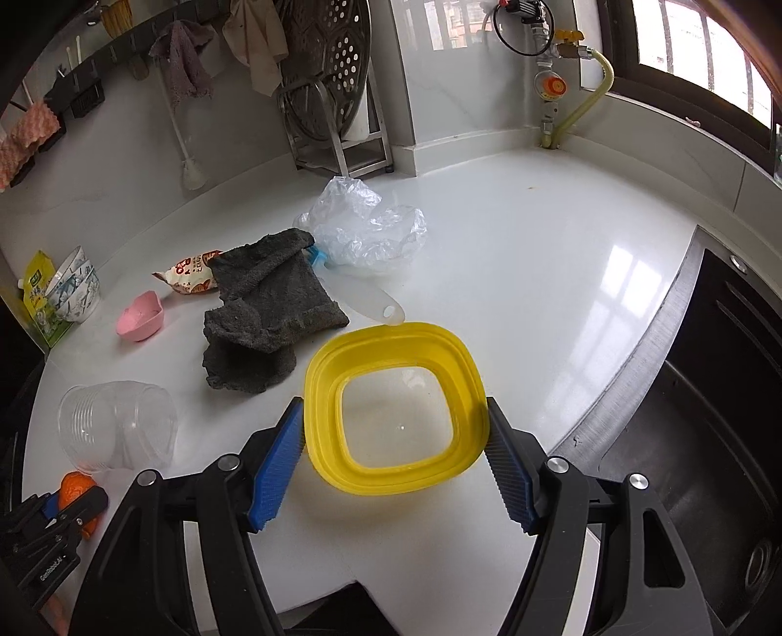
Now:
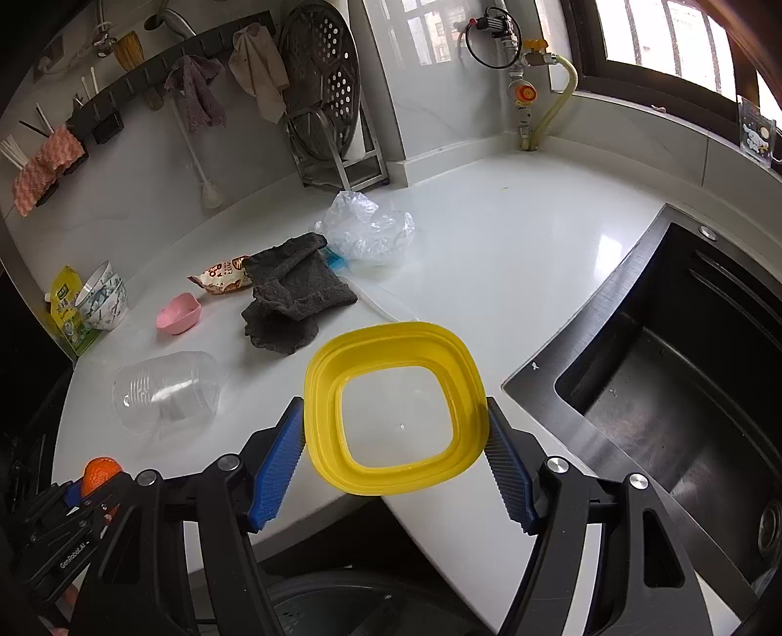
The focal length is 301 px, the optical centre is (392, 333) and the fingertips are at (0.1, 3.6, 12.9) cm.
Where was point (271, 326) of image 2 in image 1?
[236, 355]
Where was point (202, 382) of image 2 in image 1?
[150, 423]
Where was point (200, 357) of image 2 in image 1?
[147, 392]
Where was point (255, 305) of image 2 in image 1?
[211, 333]
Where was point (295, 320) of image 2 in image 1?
[265, 352]
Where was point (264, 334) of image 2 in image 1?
[227, 365]
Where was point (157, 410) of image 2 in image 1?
[104, 452]
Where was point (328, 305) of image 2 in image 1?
[310, 332]
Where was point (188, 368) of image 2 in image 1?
[133, 406]
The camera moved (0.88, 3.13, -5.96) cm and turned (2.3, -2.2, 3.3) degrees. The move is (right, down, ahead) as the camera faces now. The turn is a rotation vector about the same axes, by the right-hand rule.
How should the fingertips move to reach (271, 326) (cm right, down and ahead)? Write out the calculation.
Same point in image 1: (236, 355)
Lens distortion: large, but it mostly cancels out here
Without the rotation = (236, 355) rotated by (-2.3, 2.2, -3.3) degrees = (252, 375)
Disparity in y = 375 − 326 = 49 px
Pixels from centre = 375 − 333 = 42 px
Depth = (focal length × move down − pixels from centre × move ahead) ÷ disparity = (301 × 3.13 − 42 × (-5.96)) ÷ 49 = (942.13 − (-250.32)) ÷ 49 = 1192.45 ÷ 49 = 24.3 cm
Right of the camera ≈ -10.3 cm
Down from the camera ≈ -0.6 cm
Offset = (right, down, depth) − fingertips = (-10.3, -0.6, 24.3) − (0.1, 3.6, 12.9) = (-10.4, -4.2, 11.4) cm
Would closing now pinch that exact spot? no
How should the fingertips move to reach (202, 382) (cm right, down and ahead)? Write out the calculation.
Same point in image 1: (150, 423)
Lens distortion: too large to triangulate
Depth by eye ≈ 18.7 cm
Right of the camera ≈ -14.0 cm
Down from the camera ≈ 3.6 cm
Offset = (right, down, depth) − fingertips = (-14.0, 3.6, 18.7) − (0.1, 3.6, 12.9) = (-14.1, 0.0, 5.8) cm
Would closing now pinch that exact spot? no
